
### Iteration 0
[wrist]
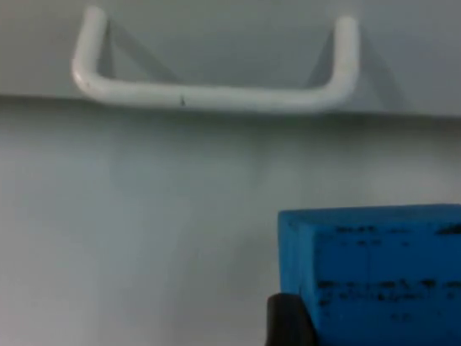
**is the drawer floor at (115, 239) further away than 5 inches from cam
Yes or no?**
yes

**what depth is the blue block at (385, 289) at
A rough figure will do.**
4 inches

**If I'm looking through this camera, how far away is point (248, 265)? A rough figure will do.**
9 inches


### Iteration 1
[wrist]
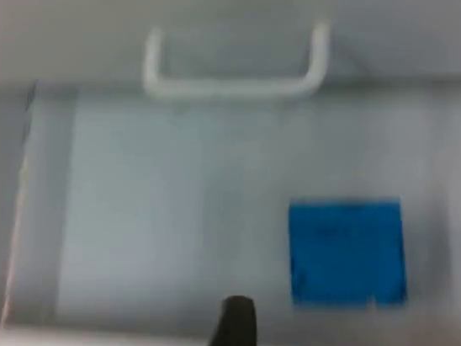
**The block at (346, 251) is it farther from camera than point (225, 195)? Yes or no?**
no

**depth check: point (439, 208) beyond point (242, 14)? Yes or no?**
yes

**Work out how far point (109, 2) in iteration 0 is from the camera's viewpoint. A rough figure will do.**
5 inches


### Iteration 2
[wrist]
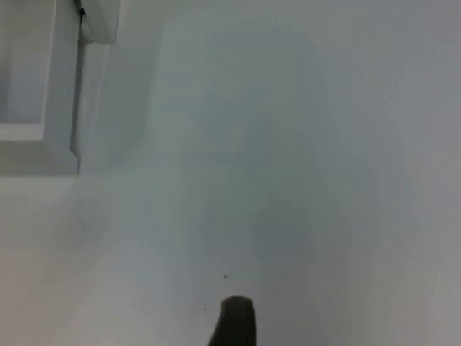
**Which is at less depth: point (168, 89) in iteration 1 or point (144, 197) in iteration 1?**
point (168, 89) in iteration 1

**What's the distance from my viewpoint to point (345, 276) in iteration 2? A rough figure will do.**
15 inches

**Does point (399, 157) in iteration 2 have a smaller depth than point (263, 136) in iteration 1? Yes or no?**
no

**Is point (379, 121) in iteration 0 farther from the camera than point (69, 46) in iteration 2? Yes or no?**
no

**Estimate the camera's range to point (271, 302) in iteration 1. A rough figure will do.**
11 inches

